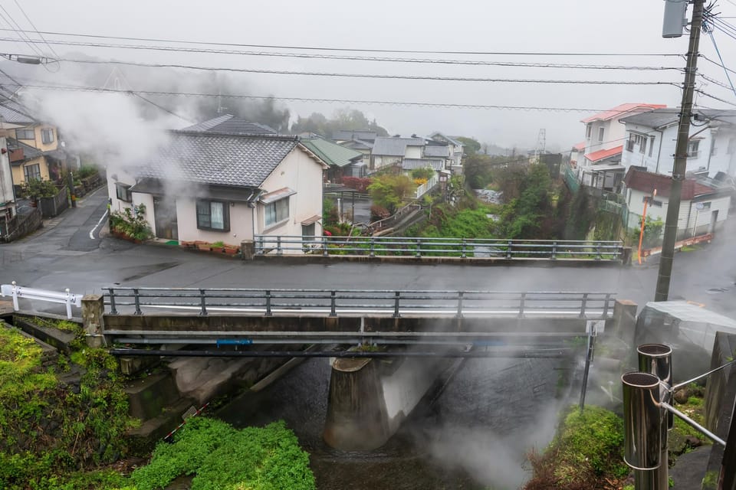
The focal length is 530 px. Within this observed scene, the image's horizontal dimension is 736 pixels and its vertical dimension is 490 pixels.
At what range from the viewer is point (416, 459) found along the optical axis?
47.2 ft

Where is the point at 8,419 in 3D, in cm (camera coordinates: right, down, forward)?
(-775, 377, 1152)

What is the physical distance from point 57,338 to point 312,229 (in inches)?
607

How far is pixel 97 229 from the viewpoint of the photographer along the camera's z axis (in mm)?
28000

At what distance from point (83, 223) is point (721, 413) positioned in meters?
31.1

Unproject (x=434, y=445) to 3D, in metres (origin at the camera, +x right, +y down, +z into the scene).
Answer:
(1.87, 5.64, 15.04)

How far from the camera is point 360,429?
14.7m

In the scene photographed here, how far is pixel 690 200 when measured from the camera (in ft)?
87.0

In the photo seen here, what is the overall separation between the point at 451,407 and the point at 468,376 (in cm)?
212

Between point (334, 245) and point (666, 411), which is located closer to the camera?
point (666, 411)

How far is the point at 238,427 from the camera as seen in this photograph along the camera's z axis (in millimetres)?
15102

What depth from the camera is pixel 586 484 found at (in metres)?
10.3

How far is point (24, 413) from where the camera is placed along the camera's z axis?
38.9 ft

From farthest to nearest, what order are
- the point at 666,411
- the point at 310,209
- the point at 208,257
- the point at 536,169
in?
the point at 536,169 > the point at 310,209 > the point at 208,257 > the point at 666,411

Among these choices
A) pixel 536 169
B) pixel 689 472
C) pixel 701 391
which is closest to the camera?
pixel 689 472

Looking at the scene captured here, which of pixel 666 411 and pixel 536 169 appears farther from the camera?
pixel 536 169

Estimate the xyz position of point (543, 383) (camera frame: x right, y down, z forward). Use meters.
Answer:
(5.70, 4.51, 17.31)

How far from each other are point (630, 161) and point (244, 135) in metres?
28.4

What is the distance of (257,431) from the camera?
47.5ft

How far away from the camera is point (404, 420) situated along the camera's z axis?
16125 millimetres

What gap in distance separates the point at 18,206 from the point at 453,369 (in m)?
28.5

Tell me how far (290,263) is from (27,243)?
46.8 ft

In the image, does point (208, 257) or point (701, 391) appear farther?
point (208, 257)
